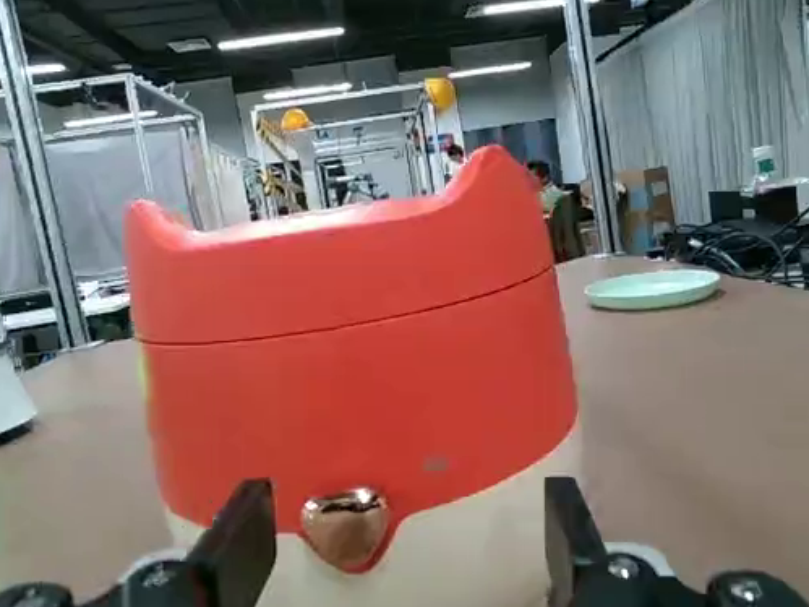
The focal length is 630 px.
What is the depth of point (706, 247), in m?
1.076
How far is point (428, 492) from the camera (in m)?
0.197
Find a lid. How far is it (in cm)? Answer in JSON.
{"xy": [398, 257], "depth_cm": 18.8}
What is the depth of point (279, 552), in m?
0.195
